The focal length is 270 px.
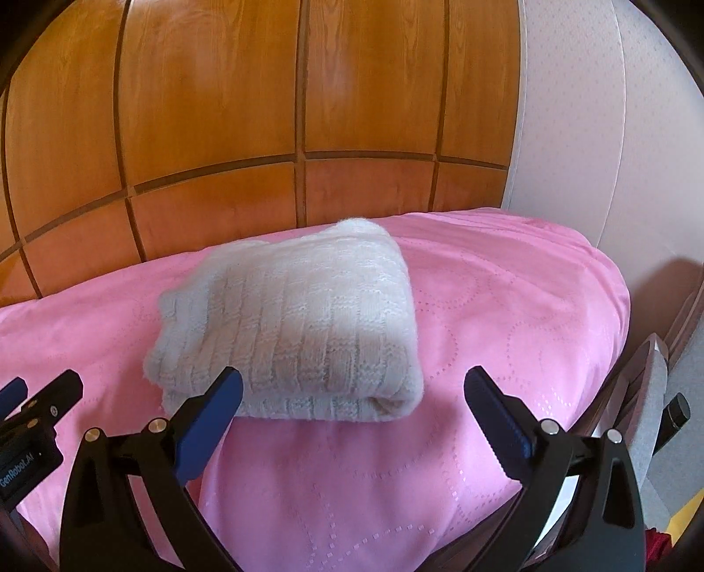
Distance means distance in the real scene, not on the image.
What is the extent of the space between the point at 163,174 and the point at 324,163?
32.2 cm

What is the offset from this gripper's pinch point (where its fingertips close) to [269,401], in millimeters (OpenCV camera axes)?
(-49, 25, 13)

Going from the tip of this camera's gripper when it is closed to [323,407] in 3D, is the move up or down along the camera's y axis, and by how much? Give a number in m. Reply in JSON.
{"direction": "down", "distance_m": 0.026}

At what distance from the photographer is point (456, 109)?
20.86 inches

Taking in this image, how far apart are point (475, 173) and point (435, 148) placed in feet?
0.57

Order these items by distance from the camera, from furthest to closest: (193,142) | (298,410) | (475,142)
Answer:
1. (475,142)
2. (193,142)
3. (298,410)

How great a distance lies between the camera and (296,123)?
0.43 m

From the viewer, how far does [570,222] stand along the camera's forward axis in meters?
0.63

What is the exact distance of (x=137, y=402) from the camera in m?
0.18

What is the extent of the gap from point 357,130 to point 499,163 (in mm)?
493

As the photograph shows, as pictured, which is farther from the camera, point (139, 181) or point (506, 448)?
point (139, 181)

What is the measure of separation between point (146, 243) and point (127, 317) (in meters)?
0.23

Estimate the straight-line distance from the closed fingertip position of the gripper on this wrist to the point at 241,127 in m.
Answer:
0.48

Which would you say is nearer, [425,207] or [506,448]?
[506,448]

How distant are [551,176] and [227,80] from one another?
90.3 centimetres

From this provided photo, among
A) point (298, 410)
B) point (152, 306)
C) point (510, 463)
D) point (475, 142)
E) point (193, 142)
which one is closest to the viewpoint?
point (510, 463)

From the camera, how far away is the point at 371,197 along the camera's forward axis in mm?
587

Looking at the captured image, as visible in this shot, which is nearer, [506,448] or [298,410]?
[506,448]

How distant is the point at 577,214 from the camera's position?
60.1 centimetres

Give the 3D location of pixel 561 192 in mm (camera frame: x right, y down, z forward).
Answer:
(663, -322, 619)

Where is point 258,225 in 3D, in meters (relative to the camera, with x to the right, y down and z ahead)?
(-0.190, -0.142, 0.517)

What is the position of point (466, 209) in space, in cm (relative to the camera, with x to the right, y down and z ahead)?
(34.0, -25.3, 72.4)

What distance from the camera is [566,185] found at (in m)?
0.59

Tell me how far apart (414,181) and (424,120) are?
159 mm

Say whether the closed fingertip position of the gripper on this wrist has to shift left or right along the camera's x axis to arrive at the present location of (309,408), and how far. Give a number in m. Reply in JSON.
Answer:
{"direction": "left", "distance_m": 0.025}

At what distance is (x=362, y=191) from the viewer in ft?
1.87

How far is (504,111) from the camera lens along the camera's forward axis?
58.0 centimetres
